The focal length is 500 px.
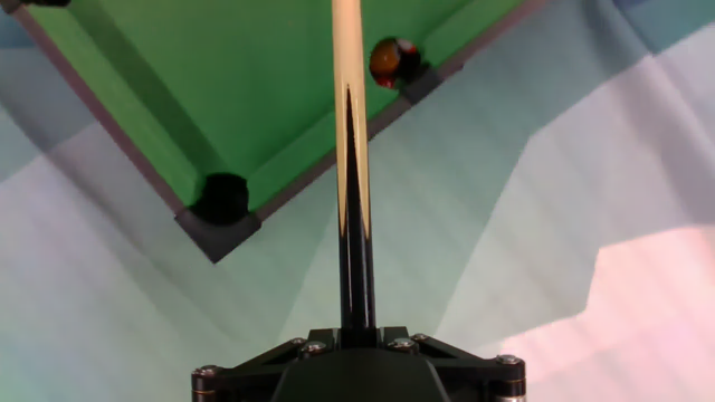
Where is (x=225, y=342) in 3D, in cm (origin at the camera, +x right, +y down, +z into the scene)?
(-10.6, 10.4, 39.1)

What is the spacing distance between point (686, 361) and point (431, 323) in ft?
0.712

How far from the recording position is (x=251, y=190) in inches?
12.37

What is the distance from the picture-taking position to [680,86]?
398 millimetres

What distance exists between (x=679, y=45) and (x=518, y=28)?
0.426 feet

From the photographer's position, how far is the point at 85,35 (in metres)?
0.312

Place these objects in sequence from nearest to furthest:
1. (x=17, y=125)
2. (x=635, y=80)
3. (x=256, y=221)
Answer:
(x=256, y=221) → (x=17, y=125) → (x=635, y=80)

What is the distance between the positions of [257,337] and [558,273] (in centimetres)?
24.3

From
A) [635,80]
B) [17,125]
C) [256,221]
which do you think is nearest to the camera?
[256,221]

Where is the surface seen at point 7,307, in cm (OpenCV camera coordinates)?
(-26.7, 7.5, 37.9)

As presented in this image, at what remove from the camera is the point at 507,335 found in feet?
1.330

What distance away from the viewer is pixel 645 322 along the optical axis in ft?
1.352

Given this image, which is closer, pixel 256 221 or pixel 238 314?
pixel 256 221

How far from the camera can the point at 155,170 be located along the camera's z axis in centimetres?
30.9

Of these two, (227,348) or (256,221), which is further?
(227,348)

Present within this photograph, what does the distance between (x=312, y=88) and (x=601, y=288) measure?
10.95 inches

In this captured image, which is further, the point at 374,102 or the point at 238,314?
the point at 238,314

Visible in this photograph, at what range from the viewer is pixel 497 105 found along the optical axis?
392 mm

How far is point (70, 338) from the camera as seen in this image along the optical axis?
384 mm

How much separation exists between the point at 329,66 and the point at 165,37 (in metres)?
0.104

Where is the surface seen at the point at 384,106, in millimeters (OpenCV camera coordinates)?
(14, -64, 318)

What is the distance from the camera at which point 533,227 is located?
400 mm

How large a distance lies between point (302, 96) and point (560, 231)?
229mm
